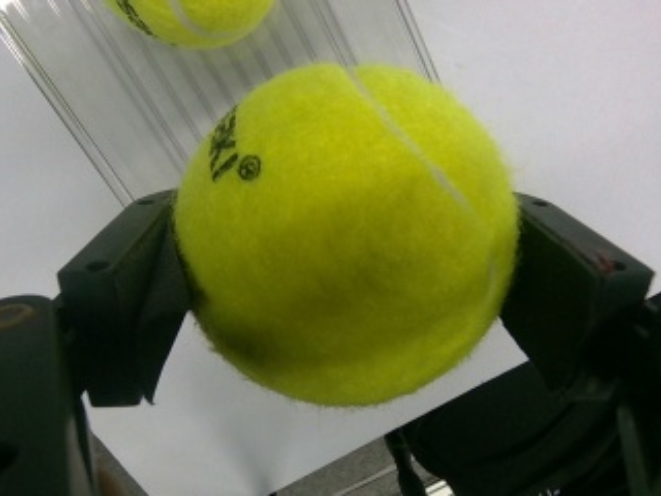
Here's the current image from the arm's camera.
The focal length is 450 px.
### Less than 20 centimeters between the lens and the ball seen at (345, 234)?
Yes

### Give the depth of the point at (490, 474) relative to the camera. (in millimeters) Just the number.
333

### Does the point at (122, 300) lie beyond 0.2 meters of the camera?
No

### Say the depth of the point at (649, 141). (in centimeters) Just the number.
23.0

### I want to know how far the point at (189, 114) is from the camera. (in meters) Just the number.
0.189

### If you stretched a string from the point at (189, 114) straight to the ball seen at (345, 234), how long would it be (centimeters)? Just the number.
14.6

